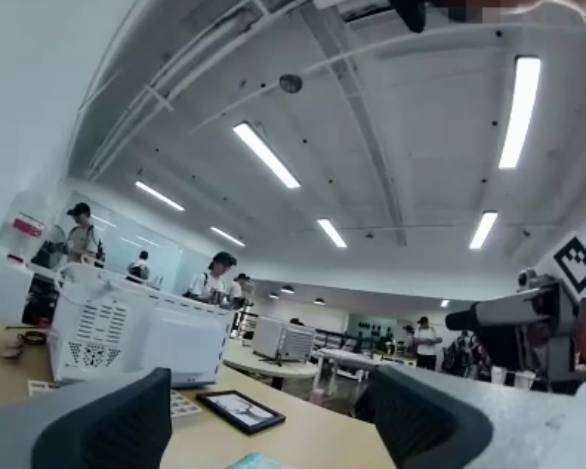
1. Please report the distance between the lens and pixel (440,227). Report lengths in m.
4.18 meters.
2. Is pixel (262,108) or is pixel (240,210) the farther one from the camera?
Pixel (240,210).
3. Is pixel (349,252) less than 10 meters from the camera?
Yes.
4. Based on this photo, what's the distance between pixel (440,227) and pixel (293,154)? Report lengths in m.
3.23 meters.
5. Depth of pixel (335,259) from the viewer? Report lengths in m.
5.86 meters.
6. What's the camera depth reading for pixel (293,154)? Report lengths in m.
3.84 meters.
